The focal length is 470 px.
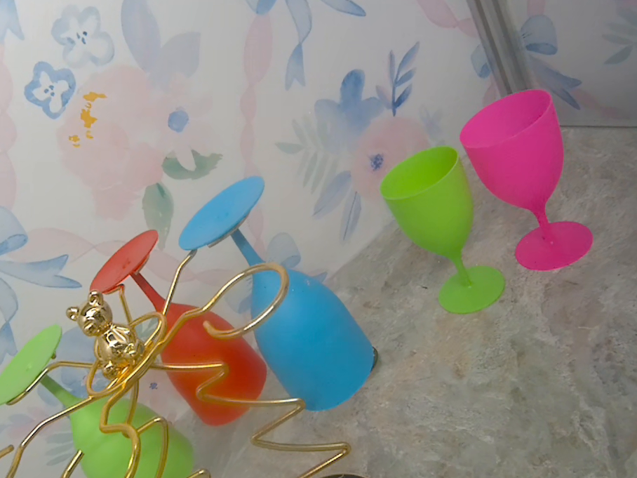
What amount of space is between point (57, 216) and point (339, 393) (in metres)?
0.455

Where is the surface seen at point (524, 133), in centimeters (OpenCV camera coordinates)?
(18.4, -8.9, 49.8)

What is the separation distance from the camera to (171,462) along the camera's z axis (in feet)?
1.183

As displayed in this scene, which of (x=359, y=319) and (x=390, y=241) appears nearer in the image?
(x=359, y=319)

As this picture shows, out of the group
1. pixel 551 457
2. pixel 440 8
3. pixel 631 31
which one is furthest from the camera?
pixel 440 8

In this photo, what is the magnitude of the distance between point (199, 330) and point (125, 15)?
42.0 centimetres

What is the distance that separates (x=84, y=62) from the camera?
1.903 feet

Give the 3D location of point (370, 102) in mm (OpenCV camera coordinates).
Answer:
(71, -196, 785)

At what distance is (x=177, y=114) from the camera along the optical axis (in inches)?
25.52

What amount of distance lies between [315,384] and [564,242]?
0.372 meters

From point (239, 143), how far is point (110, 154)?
7.36 inches

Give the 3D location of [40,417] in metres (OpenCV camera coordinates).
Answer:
(-0.415, 0.249, 0.622)

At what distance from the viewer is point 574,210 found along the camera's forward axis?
634 millimetres

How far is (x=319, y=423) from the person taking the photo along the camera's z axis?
56.3cm

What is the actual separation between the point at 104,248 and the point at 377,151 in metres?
0.453

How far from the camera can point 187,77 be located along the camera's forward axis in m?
0.646

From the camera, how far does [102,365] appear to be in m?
0.282

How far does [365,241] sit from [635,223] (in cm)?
36.1

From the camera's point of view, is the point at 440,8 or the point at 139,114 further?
the point at 440,8

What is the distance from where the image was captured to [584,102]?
832 millimetres

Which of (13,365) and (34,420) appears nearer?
(13,365)

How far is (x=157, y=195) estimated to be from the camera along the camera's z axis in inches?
25.74

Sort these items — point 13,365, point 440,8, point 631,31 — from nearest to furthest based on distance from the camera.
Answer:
point 13,365, point 631,31, point 440,8
